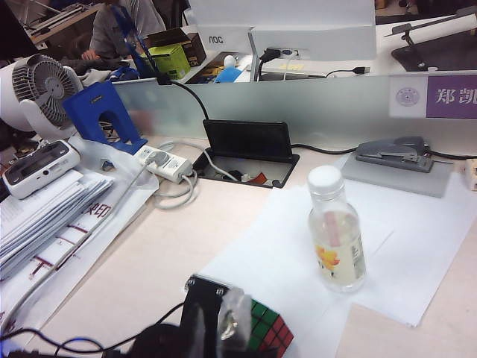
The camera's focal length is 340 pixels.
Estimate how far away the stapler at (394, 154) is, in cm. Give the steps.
True size ~ 5.2 cm
Edge pixels: (392, 166), (397, 139)
Size in the image = sqrt((397 - 392)**2 + (166 - 139)**2) = 27 px
Depth = focal length * true size / size in the image = 340 * 5.2 / 27 = 65.5 cm
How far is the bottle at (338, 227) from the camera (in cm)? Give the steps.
True size ~ 5.8 cm
Edge pixels: (312, 234), (358, 223)
Size in the image = sqrt((358 - 312)**2 + (234 - 223)**2) = 47 px
Depth = focal length * true size / size in the image = 340 * 5.8 / 47 = 42.0 cm
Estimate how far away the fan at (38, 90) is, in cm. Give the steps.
True size ~ 21.6 cm
Edge pixels: (33, 129), (44, 56)
Size in the image = sqrt((44 - 33)**2 + (129 - 56)**2) = 74 px
Depth = focal length * true size / size in the image = 340 * 21.6 / 74 = 99.2 cm
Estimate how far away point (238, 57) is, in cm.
120.7
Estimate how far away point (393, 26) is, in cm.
93.2
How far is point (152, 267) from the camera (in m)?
0.634
